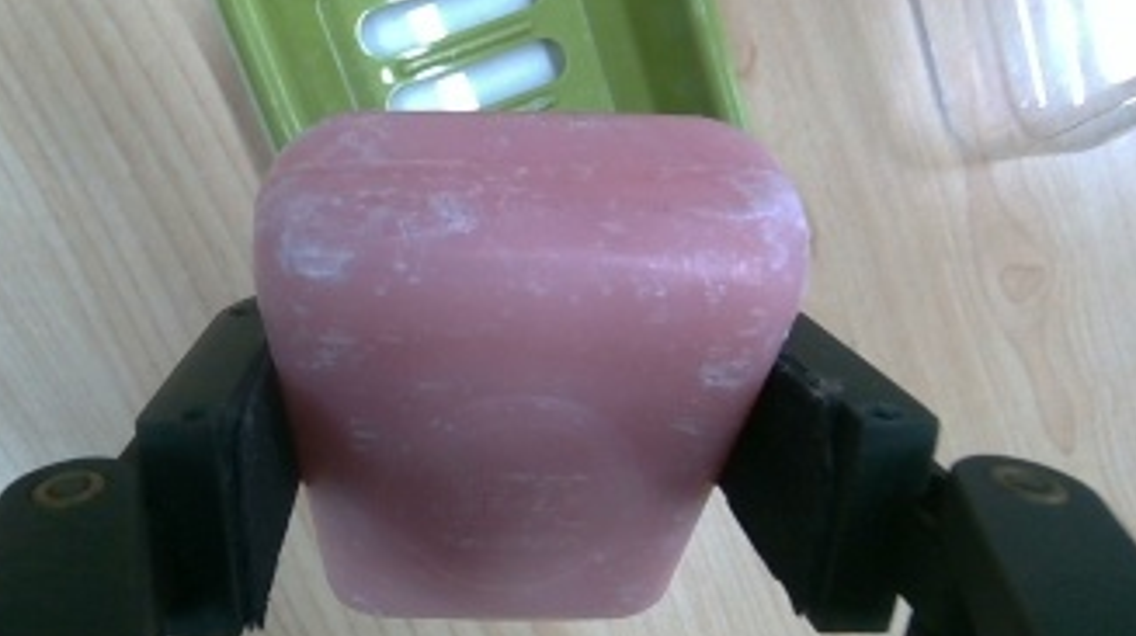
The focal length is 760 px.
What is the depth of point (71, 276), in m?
0.172
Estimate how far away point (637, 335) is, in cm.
6.7
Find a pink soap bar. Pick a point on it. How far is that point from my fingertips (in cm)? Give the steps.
Where the fingertips would meet: pixel (520, 366), depth ≈ 11.2 cm
Pink soap bar: pixel (529, 269), depth ≈ 6.4 cm
Ahead = object depth - fingertip depth = 6.4 - 11.2 = -4.8 cm
Right of the fingertips ≈ -0.3 cm
Down from the fingertips ≈ -1.1 cm
Straight-line distance = sqrt(ahead^2 + right^2 + down^2) = sqrt((-4.8)^2 + (-0.3)^2 + (-1.1)^2) = 4.9 cm
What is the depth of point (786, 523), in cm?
7.5
